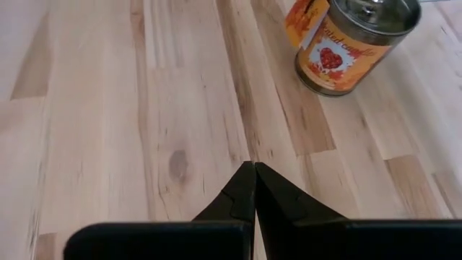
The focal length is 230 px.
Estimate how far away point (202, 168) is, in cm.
21.0
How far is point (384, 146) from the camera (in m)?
0.235
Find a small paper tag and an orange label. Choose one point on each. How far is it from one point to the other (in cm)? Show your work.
Small paper tag: pixel (308, 11), depth ≈ 20.3 cm
Orange label: pixel (337, 58), depth ≈ 20.5 cm
Difference across the image ≈ 4.8 cm
Depth difference = 20.5 - 20.3 = 0.2 cm
Distance = sqrt(difference across the image^2 + depth difference^2) = sqrt(4.8^2 + 0.2^2) = 4.8 cm
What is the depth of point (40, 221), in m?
0.181
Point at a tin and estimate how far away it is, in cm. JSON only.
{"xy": [366, 25], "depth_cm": 17.5}
